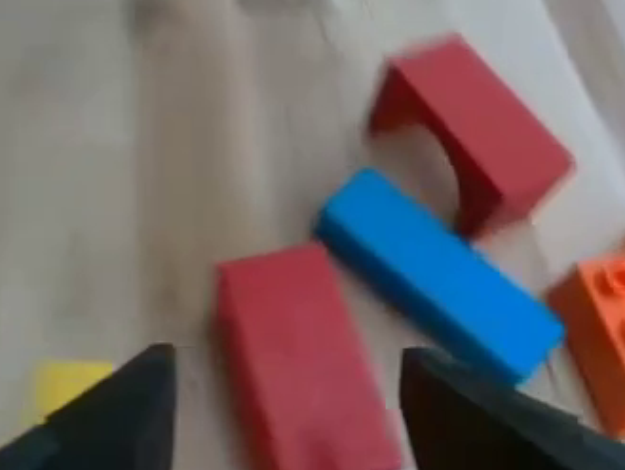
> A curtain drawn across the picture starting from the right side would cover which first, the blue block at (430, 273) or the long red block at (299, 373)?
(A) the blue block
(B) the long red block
(A)
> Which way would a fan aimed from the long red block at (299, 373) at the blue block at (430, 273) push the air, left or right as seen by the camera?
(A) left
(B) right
(B)
